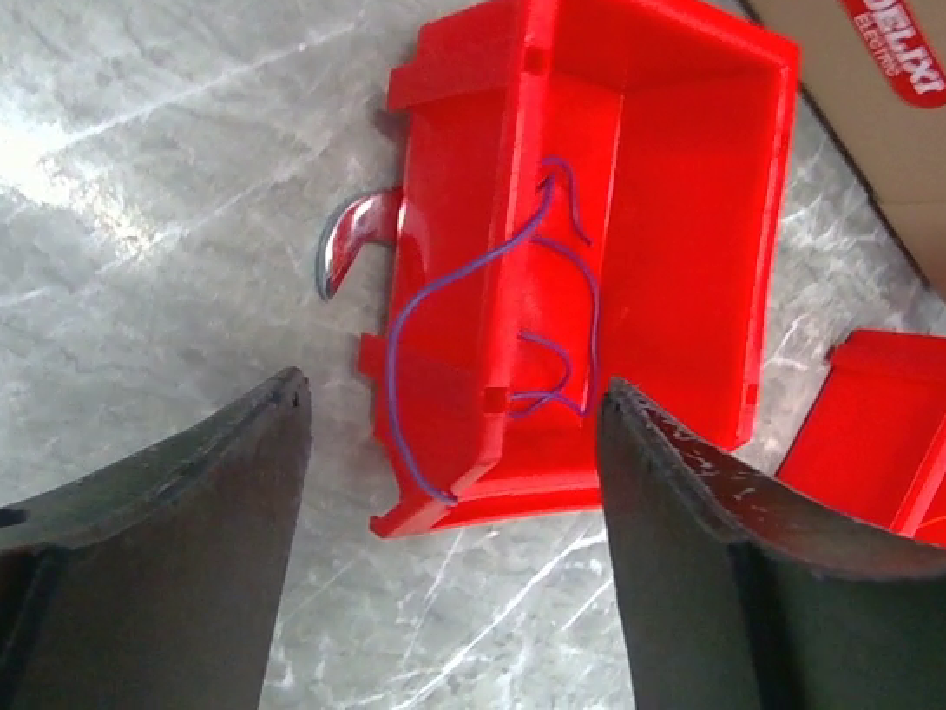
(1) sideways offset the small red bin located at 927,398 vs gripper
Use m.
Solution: right by 0.217
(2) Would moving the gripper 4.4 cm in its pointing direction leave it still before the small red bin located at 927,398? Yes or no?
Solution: yes
